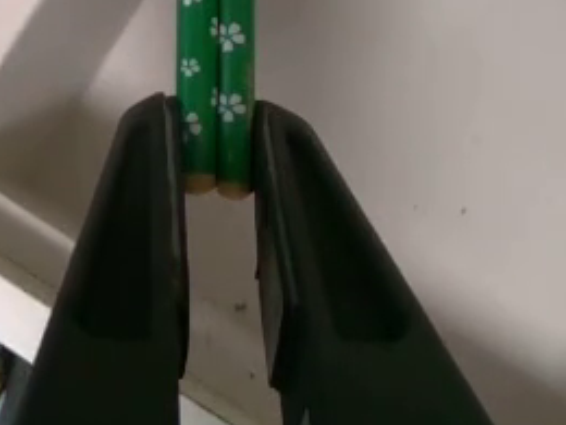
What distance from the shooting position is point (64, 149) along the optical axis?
1.251 feet

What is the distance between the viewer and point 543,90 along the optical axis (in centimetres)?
41.7

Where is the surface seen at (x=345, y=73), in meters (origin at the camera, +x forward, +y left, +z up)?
(0.405, -0.033, 0.079)

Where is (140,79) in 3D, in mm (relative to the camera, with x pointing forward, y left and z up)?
(390, 81, 75)

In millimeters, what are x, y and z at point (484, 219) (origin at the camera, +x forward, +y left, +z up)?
(408, -106, -2)

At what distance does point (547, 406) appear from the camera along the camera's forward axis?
40.4 cm

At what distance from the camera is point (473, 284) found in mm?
406

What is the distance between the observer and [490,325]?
15.98 inches

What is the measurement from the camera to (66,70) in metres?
0.339

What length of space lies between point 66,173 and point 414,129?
19.4 cm

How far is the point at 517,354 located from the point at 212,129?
1.034 ft

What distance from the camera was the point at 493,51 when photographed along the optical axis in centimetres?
41.6

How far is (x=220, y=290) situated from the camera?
0.386m

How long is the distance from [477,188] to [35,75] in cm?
24.3

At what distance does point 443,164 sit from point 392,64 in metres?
0.062

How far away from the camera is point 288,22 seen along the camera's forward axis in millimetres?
402
